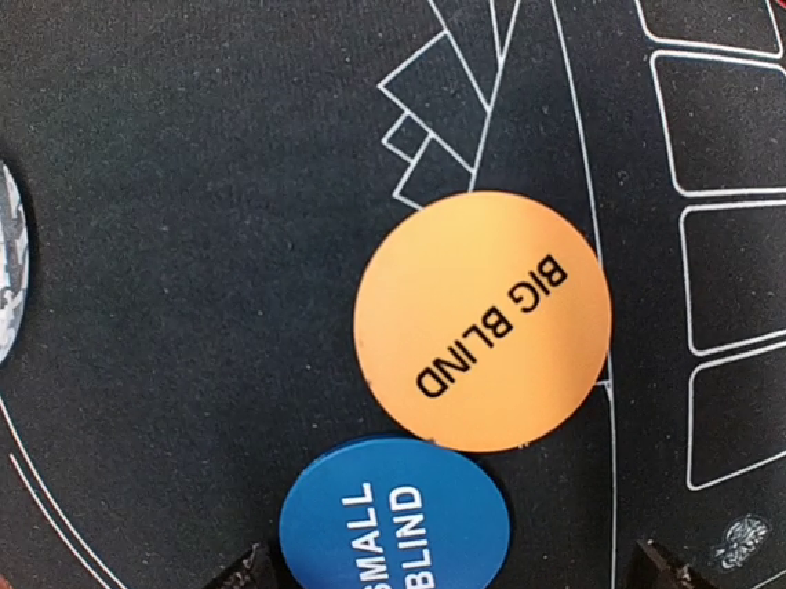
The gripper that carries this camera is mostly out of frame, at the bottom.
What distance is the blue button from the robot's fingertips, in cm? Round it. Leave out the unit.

2

